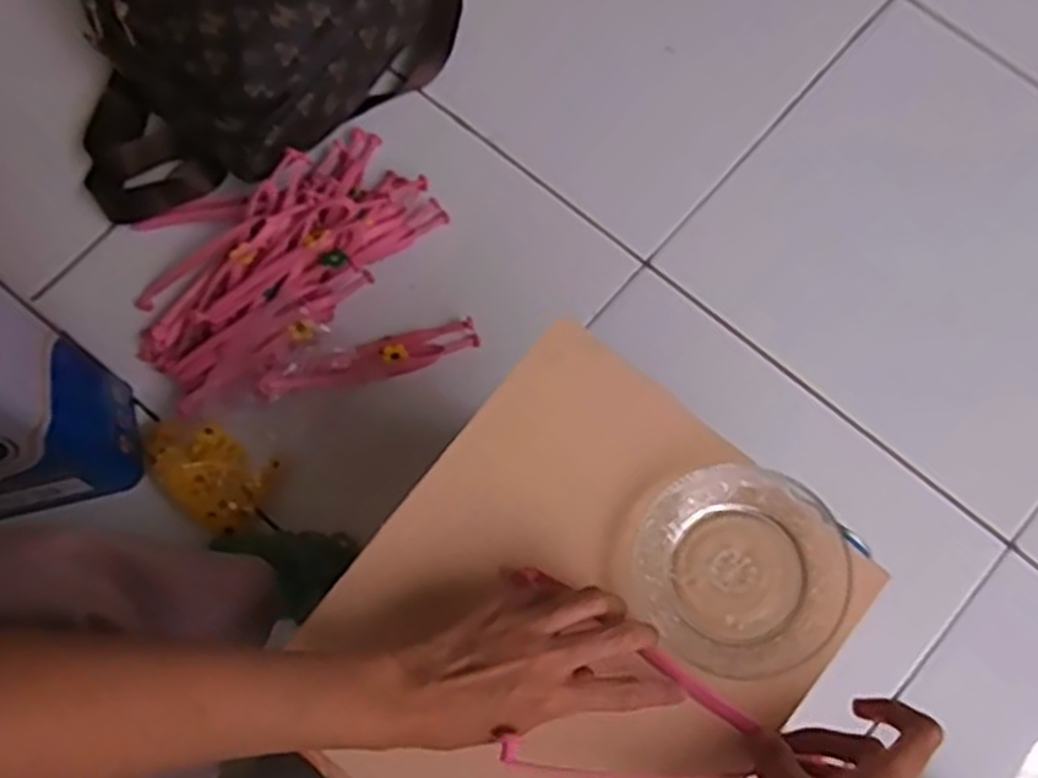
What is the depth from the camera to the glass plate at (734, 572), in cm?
49.1
